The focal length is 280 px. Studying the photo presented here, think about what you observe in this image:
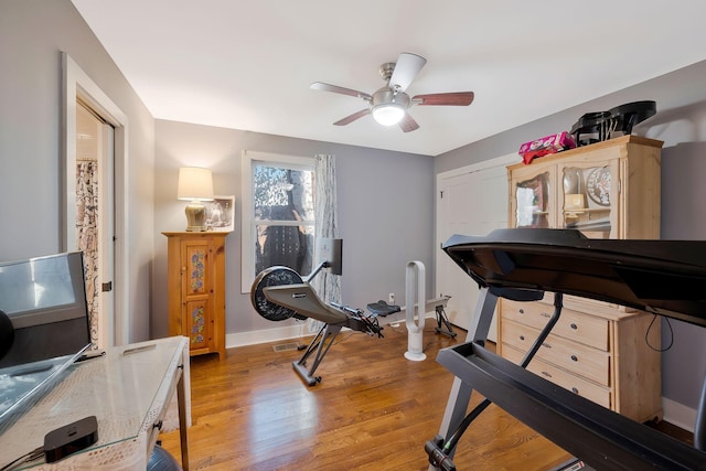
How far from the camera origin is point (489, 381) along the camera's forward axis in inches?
32.2

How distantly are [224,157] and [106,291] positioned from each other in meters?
1.71

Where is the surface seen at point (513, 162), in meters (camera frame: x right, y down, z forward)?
(1.75, -0.79, 3.04)

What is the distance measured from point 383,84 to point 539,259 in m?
1.91

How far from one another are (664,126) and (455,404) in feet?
8.25

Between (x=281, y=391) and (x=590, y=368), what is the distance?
7.43 ft

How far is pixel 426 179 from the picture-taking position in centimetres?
416

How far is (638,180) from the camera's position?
1871 millimetres

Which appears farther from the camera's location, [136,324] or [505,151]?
[505,151]

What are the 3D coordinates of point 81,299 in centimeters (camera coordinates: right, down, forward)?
(-103, 24, 106)

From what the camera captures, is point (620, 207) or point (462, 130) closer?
point (620, 207)

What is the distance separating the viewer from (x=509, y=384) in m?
0.79

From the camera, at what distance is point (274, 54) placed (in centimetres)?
181

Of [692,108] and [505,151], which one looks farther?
[505,151]

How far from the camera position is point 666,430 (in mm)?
1854

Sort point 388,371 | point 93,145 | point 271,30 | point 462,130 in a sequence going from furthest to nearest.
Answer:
point 462,130
point 388,371
point 93,145
point 271,30

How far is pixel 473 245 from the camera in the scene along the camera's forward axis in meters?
0.77

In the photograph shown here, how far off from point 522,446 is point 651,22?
2519 mm

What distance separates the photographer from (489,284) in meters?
0.99

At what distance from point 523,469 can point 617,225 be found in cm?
165

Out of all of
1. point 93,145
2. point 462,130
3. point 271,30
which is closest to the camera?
point 271,30

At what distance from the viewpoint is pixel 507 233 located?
70cm

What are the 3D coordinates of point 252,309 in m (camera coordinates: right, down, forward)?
(-1.17, 0.86, 3.23)
